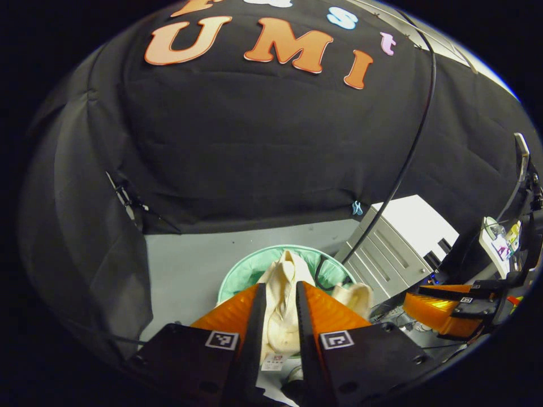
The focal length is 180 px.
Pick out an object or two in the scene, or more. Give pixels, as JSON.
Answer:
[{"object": "garment", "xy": [272, 362]}]

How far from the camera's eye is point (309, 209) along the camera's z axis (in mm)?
1124

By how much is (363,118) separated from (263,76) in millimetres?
545

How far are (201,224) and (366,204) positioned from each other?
1.169 m

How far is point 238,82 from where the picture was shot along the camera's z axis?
524 mm

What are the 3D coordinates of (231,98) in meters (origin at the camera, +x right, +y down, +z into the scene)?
(-0.157, -0.450, 0.562)

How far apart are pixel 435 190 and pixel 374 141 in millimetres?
518

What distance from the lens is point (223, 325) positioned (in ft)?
0.237

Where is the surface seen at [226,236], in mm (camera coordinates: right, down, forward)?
(-269, 219, 1039)

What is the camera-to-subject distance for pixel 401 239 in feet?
1.696

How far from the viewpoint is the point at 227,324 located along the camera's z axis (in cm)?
7.3

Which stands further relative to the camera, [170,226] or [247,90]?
[170,226]

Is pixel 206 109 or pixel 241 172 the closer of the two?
pixel 206 109

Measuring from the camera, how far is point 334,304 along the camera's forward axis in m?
0.093

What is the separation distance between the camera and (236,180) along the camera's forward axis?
2.752ft

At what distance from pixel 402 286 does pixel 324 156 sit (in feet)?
2.536

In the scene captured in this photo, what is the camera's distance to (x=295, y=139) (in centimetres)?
76.0
